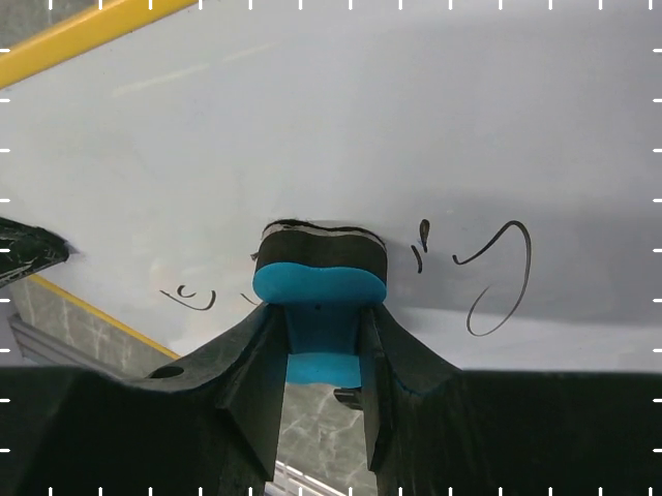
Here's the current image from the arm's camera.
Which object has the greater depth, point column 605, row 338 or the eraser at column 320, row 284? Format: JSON {"result": "point column 605, row 338"}
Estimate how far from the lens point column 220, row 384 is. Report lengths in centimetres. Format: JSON {"result_cm": 6.5}
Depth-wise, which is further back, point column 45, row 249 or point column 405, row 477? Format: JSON {"result": "point column 45, row 249"}
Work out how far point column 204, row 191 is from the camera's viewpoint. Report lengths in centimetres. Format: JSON {"result_cm": 11.3}
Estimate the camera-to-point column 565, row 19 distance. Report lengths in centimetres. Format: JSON {"result_cm": 6.5}
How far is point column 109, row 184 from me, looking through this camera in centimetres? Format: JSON {"result_cm": 11.8}
